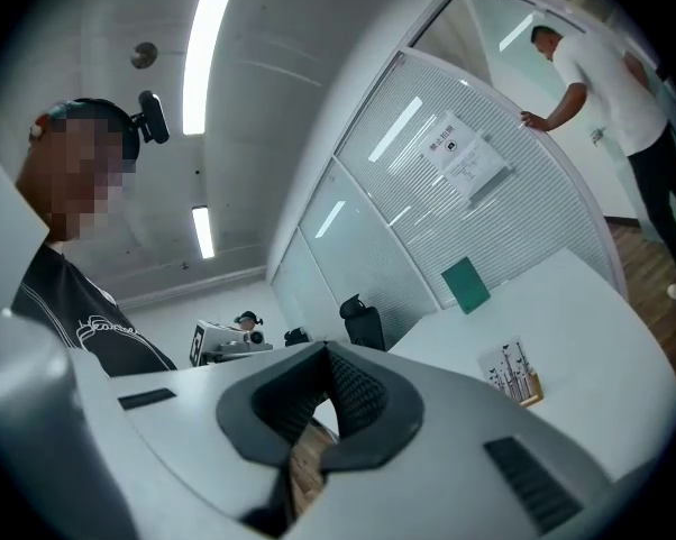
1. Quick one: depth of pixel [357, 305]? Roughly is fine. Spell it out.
One hundred forty-one centimetres.
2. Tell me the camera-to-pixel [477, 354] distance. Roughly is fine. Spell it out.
Forty-five centimetres.
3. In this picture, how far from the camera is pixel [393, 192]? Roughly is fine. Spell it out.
One hundred eighteen centimetres.
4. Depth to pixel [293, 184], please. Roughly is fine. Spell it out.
Two hundred seventeen centimetres.
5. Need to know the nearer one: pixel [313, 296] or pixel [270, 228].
Pixel [313, 296].
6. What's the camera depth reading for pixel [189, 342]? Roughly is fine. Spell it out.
Two hundred eighty-two centimetres.
